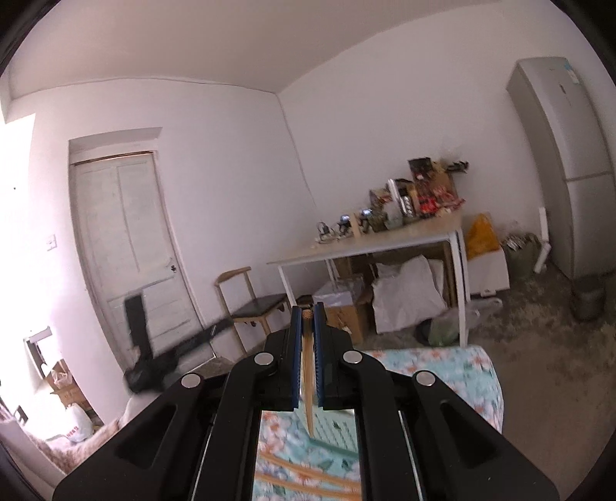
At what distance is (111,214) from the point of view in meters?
1.379

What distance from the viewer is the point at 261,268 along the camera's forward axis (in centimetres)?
217.6

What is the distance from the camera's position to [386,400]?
5.9 cm

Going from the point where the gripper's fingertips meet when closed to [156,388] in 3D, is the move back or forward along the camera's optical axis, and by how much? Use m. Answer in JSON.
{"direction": "forward", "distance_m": 0.070}

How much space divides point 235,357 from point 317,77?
10.243ft

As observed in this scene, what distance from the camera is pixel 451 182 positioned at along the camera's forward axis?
5.368ft

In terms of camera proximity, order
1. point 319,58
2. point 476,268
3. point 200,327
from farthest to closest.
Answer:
point 319,58 > point 200,327 > point 476,268

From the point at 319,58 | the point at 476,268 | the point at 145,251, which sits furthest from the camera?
the point at 319,58

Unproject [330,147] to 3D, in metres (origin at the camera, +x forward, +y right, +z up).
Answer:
(2.475, 0.282, 1.210)

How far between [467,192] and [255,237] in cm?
200.5

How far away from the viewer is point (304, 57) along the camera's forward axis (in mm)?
2017

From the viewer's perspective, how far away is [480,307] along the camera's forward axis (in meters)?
1.078

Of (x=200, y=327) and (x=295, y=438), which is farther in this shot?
(x=200, y=327)

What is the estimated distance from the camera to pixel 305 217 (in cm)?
271.8

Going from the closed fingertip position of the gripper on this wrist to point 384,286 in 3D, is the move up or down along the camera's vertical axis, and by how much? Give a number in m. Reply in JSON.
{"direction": "down", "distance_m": 0.178}

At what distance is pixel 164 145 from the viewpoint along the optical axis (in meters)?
1.664

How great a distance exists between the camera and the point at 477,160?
5.113 feet

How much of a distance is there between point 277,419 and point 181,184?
1.925 meters

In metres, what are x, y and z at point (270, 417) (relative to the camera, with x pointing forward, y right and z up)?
(0.440, -0.078, -0.366)

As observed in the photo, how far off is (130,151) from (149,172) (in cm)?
29.3

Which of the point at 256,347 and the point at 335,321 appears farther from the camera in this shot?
the point at 256,347

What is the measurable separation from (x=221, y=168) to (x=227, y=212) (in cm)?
44.0

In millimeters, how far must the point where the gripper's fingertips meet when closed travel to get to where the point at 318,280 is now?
2545

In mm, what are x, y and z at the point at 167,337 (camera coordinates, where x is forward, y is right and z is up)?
(1612, -1117, -673)

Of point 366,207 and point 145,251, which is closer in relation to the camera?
point 145,251

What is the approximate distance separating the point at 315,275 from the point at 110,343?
213.1 cm

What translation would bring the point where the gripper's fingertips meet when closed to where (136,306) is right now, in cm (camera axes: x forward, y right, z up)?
(9.7, -20.3, -2.5)
